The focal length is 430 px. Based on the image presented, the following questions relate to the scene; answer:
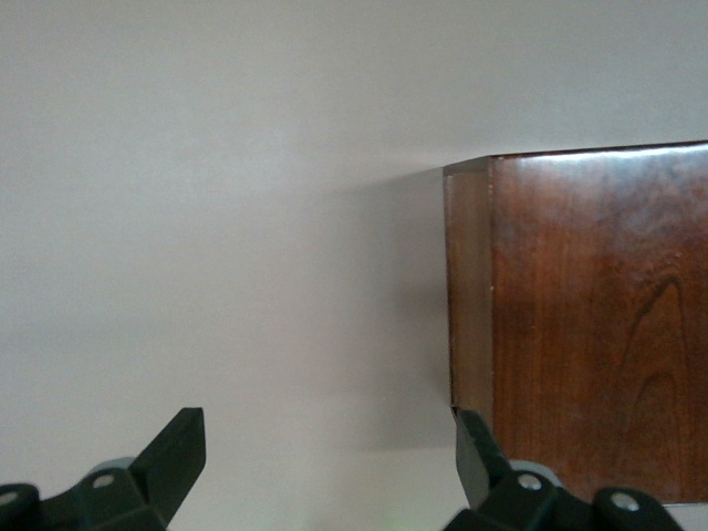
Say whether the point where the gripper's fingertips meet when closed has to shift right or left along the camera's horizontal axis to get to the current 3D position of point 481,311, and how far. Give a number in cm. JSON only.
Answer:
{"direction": "right", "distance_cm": 13.0}

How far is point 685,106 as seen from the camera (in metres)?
0.546

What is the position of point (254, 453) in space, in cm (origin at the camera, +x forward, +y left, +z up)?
(64.5, 15.5, -27.6)

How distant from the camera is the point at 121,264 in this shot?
0.593 m

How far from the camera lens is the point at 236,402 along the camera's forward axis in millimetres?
630

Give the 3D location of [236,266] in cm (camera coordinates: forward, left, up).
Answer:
(59.1, 16.7, 0.6)

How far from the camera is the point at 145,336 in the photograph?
0.612 meters

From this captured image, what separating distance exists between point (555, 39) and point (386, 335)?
0.441 metres

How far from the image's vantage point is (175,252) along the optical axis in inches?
23.18

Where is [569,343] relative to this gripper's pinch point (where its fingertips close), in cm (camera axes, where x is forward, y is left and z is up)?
(21.8, -20.0, -0.3)

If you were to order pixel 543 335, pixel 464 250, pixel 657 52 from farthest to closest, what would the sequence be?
pixel 657 52 > pixel 464 250 > pixel 543 335

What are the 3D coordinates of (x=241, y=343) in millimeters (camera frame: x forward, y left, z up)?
(612, 165, -105)

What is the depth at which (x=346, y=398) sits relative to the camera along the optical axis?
0.627 meters

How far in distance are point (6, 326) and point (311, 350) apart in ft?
1.447

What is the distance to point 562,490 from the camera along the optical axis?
10.7 centimetres

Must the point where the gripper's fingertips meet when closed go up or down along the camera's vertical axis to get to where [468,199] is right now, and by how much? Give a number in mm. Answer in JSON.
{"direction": "up", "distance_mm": 135}

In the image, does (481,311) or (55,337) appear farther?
(55,337)

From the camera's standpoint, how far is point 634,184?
35.6cm

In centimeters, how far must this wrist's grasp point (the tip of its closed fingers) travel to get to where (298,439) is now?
51.9

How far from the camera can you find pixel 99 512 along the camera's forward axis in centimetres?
9.2

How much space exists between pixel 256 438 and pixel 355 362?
19.4 centimetres

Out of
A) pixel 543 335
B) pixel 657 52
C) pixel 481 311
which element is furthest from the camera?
pixel 657 52

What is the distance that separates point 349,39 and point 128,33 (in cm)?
27.8

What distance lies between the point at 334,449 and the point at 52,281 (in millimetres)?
472

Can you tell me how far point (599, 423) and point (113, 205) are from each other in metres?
0.629

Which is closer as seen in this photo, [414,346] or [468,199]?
[468,199]

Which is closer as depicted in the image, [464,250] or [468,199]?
[468,199]
